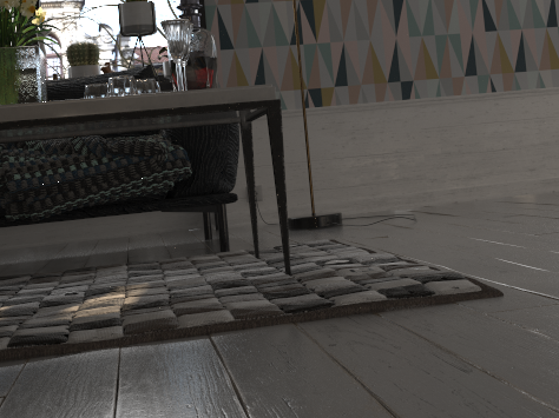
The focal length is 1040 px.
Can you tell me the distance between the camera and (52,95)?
4.39 m

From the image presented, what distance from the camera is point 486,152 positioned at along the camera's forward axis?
581 cm

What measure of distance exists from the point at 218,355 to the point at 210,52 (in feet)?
5.10

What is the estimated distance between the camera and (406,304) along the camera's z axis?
6.69 feet

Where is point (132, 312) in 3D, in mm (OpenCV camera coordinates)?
(-300, 210, 2253)

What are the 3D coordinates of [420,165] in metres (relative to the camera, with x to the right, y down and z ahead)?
(0.78, -0.24, 5.76)

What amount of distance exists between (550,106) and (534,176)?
1.35 feet

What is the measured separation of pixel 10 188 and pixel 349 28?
8.27 ft

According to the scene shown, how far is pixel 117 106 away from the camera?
103 inches

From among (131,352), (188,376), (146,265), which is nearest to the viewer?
(188,376)

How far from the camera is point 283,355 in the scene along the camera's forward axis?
169 centimetres

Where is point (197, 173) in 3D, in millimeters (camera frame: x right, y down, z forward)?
(-302, -135, 3945)

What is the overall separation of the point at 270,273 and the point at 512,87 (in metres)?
3.43

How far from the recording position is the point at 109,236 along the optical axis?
19.1ft

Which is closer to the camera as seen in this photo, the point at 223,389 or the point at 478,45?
the point at 223,389

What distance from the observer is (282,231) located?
2.69m

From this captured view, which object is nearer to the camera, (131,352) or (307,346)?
(307,346)

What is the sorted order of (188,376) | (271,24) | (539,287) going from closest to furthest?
(188,376)
(539,287)
(271,24)

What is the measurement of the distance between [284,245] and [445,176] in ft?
10.6

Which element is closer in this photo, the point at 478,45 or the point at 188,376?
the point at 188,376

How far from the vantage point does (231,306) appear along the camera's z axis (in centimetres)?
216

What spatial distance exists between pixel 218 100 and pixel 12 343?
90 centimetres

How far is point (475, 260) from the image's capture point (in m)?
2.71
